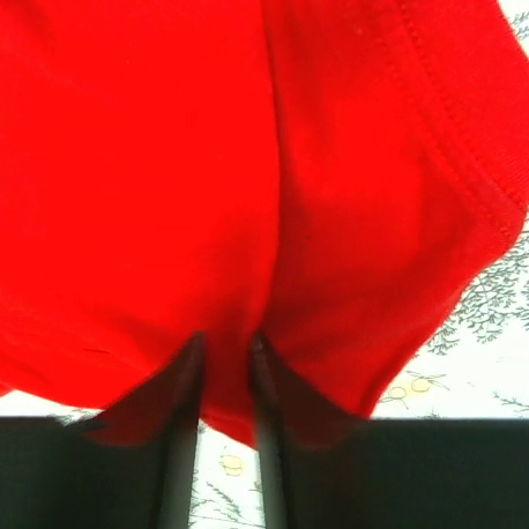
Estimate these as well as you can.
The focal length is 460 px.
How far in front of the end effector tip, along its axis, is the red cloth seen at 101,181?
3.8 centimeters ahead.
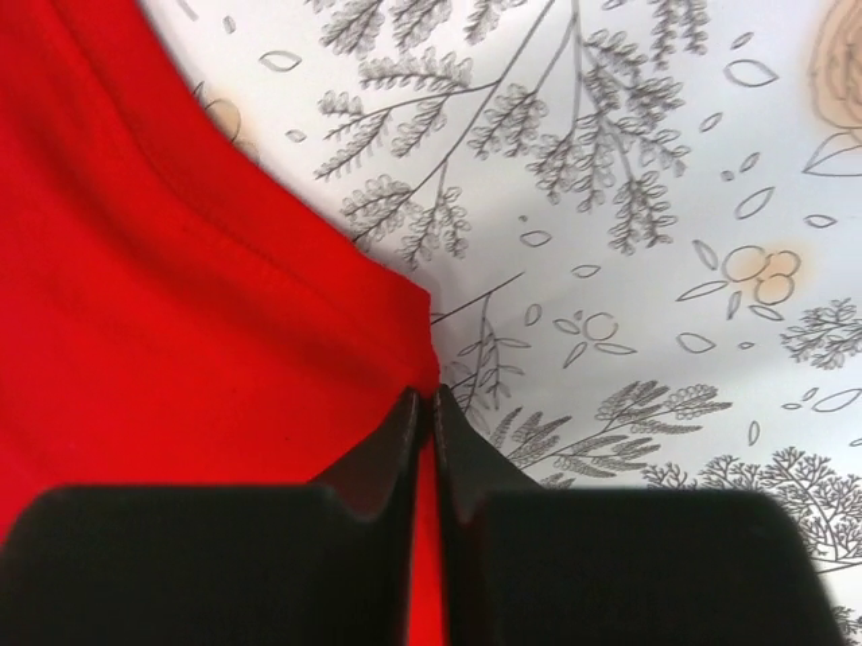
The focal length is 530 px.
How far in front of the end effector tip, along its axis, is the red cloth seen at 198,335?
1.9 centimeters ahead.
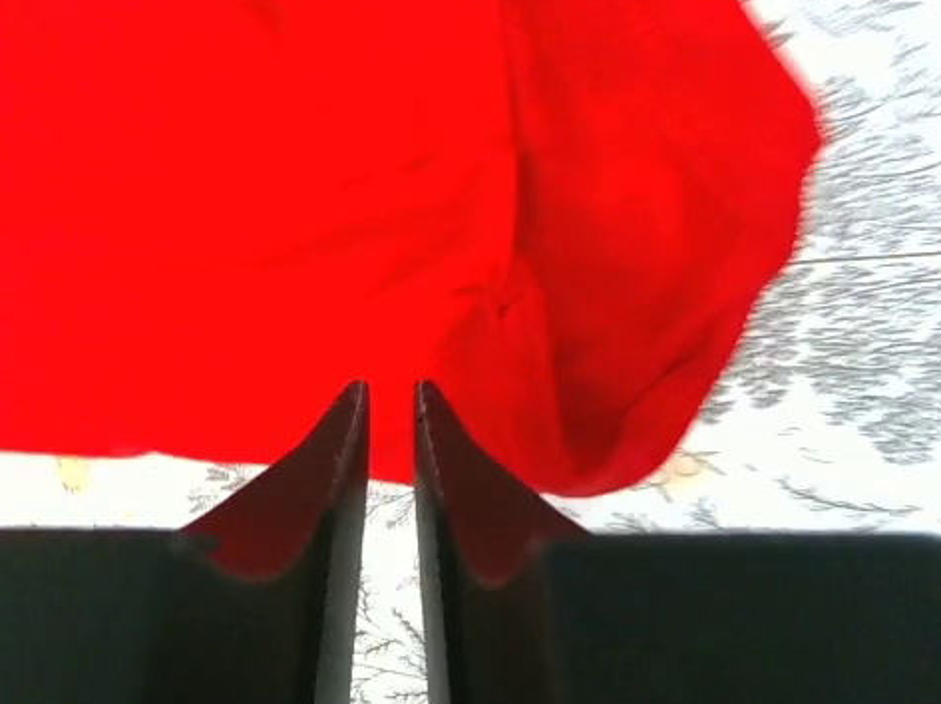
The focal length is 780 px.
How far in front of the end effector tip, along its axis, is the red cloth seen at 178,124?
10.2 centimeters ahead.
